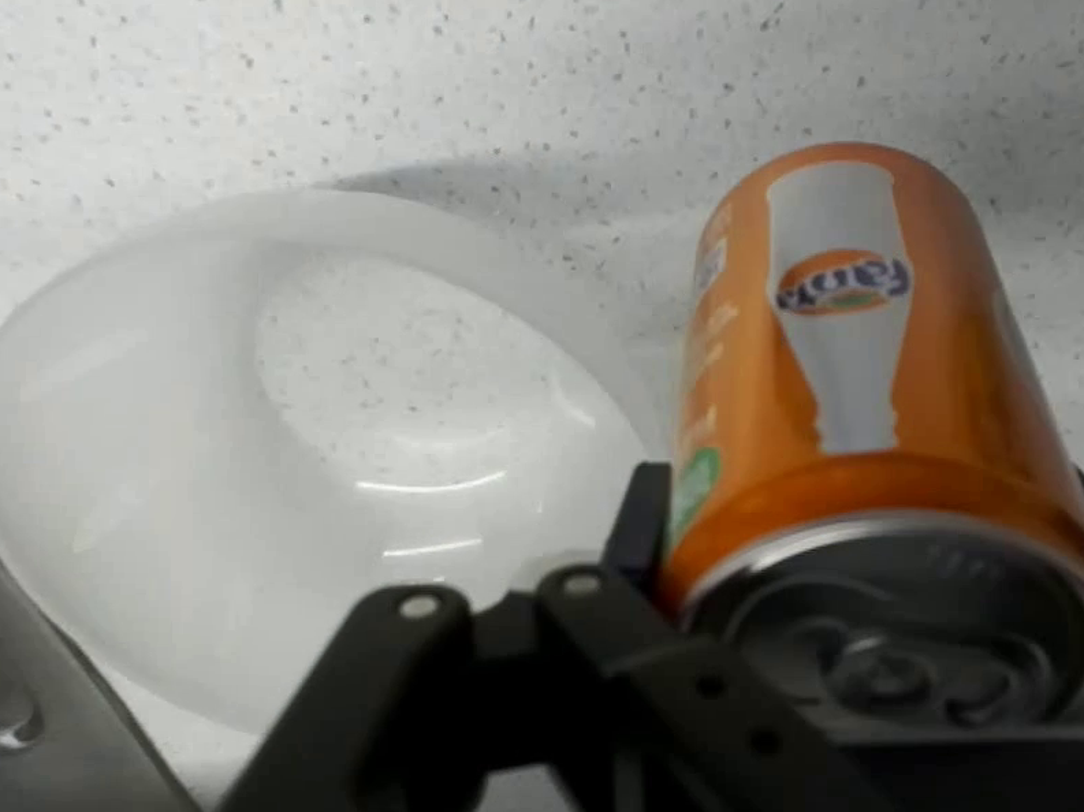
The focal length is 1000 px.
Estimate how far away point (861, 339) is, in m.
0.14
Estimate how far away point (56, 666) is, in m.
0.46
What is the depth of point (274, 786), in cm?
8.8
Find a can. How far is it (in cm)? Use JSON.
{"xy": [886, 555], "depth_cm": 12.0}
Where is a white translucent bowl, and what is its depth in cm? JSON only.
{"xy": [308, 409], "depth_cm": 36.9}
